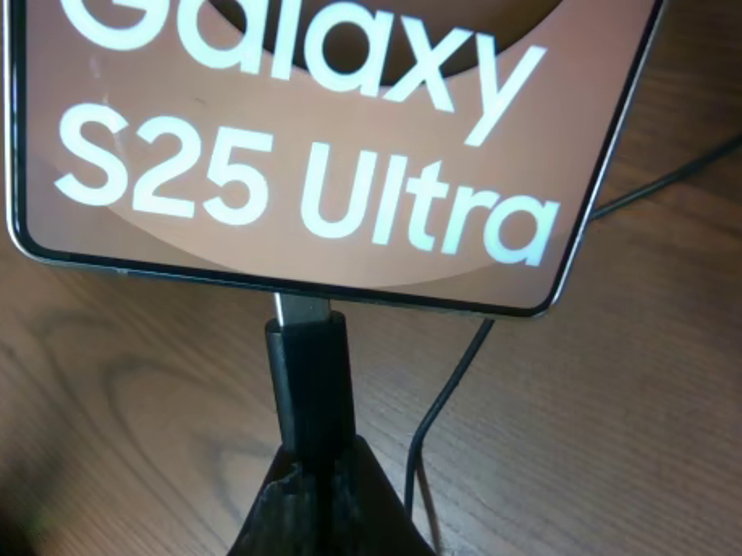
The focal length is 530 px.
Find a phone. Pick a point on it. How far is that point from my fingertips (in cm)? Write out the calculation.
Where the fingertips would meet: pixel (309, 481), depth ~ 9.5 cm
Phone: pixel (338, 151), depth ~ 6.5 cm
Ahead = object depth - fingertip depth = 6.5 - 9.5 = -3.0 cm
Right of the fingertips ~ 0.4 cm
Down from the fingertips ~ -5.2 cm
Distance = sqrt(ahead**2 + right**2 + down**2) = sqrt((-3.0)**2 + 0.4**2 + (-5.2)**2) = 6.0 cm
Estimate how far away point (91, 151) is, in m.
0.062
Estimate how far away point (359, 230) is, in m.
0.069
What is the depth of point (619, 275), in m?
0.262
